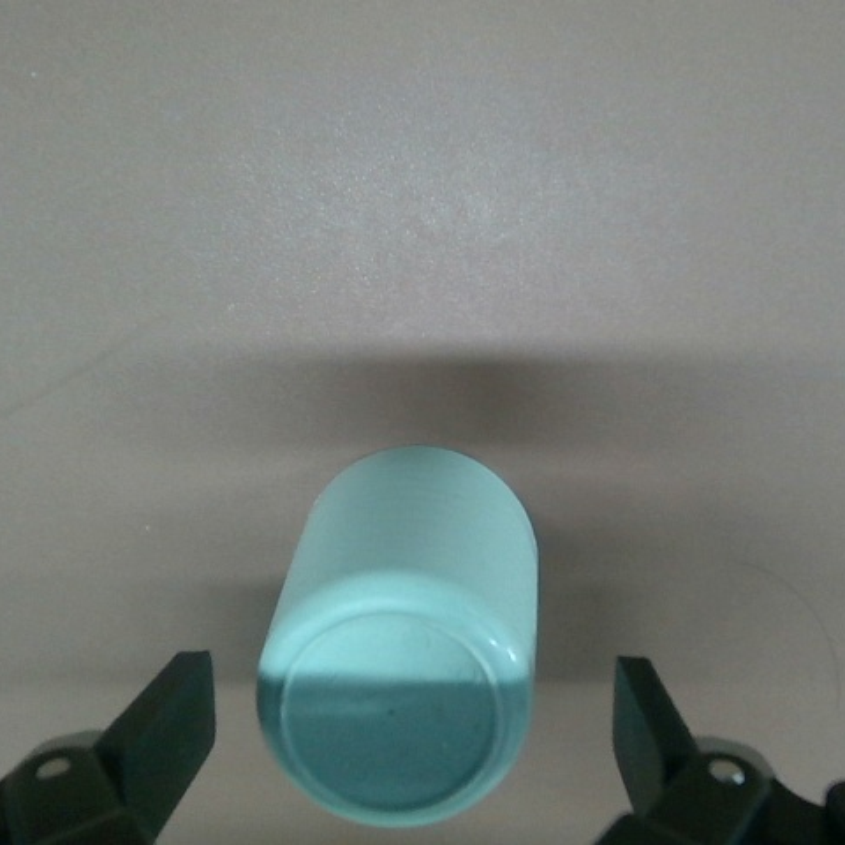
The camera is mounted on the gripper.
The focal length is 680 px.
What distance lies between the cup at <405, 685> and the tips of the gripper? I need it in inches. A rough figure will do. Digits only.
1
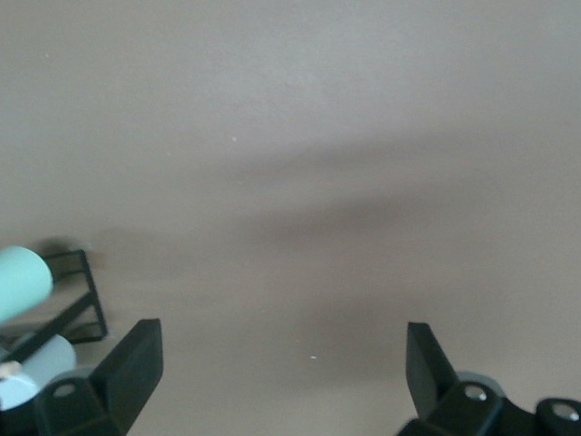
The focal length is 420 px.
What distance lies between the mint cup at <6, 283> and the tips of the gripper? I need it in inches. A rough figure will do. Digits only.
16
